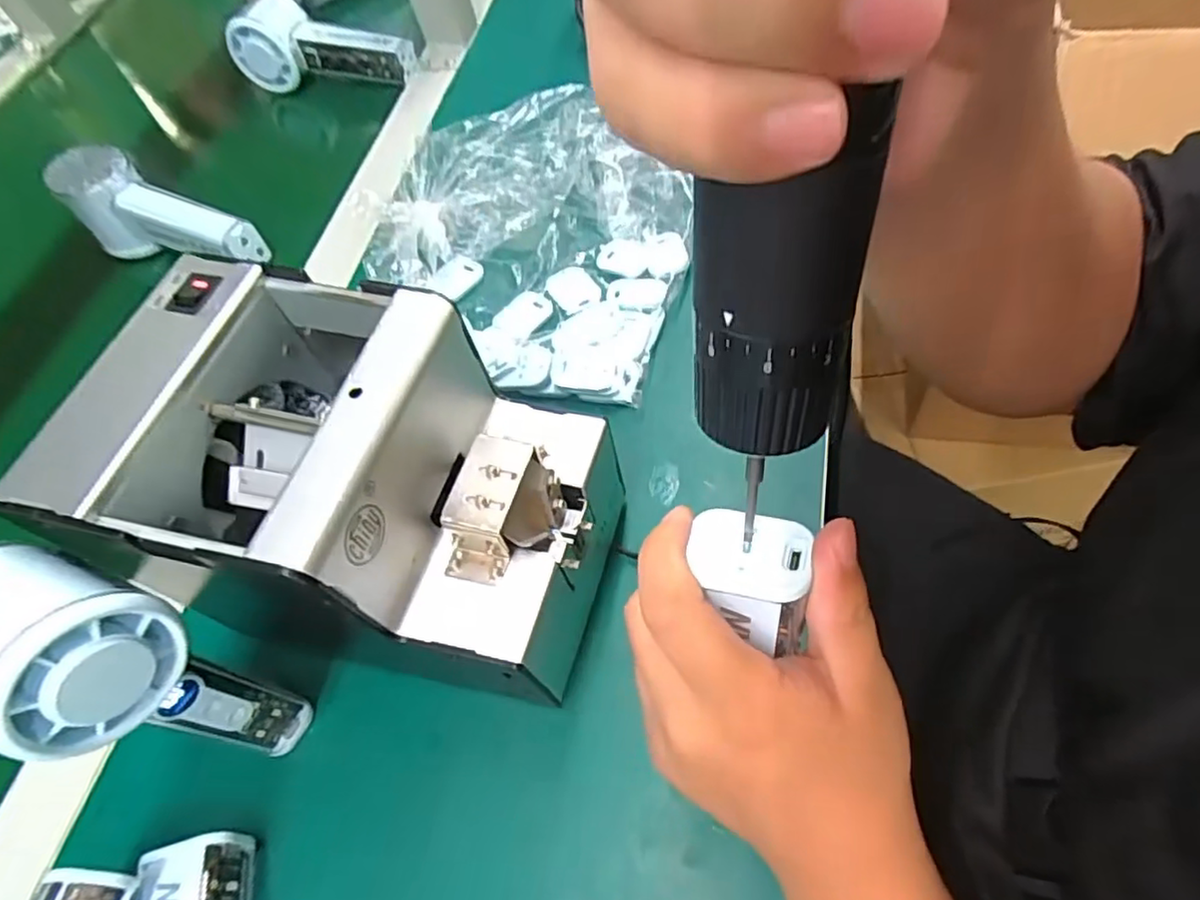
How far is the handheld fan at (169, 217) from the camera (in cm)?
47.0
